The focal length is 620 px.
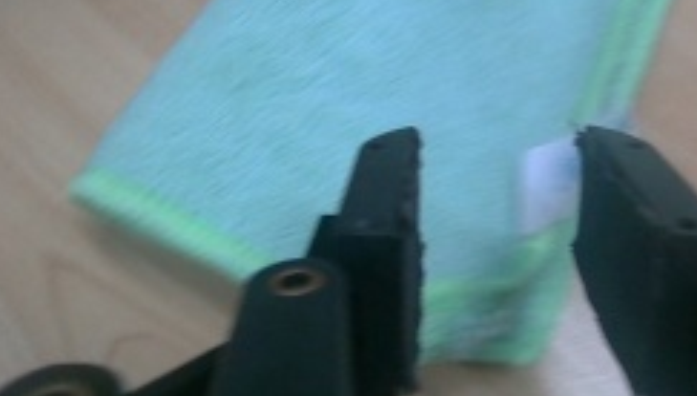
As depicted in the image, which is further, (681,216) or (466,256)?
(466,256)

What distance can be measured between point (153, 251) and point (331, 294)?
0.359ft

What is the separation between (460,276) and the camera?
0.151m

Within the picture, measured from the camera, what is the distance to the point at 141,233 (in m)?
0.168

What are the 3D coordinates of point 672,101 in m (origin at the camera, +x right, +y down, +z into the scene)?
(0.091, -0.027, 0.163)

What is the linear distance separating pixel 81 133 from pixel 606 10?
0.515ft

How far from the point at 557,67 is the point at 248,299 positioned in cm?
13.1

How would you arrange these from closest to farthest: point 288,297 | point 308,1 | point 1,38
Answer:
1. point 288,297
2. point 308,1
3. point 1,38

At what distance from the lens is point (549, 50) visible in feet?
0.566

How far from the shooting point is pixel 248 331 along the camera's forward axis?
6.6 cm

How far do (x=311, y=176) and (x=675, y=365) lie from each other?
0.356ft

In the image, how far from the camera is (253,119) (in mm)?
174

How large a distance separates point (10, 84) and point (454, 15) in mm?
134

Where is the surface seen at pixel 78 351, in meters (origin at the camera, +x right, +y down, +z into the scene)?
(-0.062, 0.035, 0.161)

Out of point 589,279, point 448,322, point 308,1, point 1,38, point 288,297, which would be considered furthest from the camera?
point 1,38

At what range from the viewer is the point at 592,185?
91 millimetres

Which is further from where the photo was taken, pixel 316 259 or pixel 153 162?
pixel 153 162

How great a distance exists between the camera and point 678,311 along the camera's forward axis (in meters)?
0.072

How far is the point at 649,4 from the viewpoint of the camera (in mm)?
174

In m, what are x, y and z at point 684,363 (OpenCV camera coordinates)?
(0.042, 0.021, 0.074)

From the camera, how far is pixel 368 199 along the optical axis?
0.272 ft

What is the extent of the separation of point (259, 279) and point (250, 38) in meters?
0.126

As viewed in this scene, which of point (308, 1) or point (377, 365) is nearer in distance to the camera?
point (377, 365)
